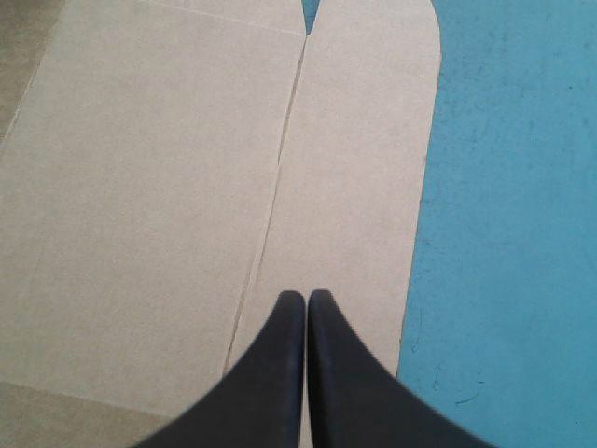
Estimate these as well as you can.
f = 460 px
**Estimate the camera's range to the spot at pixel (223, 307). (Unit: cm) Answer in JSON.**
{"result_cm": 28.7}

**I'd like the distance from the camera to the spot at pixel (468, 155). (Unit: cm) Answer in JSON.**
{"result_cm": 32.3}

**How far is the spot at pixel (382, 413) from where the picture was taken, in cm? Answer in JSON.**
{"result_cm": 6.8}

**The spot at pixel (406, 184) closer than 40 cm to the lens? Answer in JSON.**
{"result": true}

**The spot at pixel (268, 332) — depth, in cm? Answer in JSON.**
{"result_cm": 9.5}

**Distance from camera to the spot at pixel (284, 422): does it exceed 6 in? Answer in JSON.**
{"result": false}

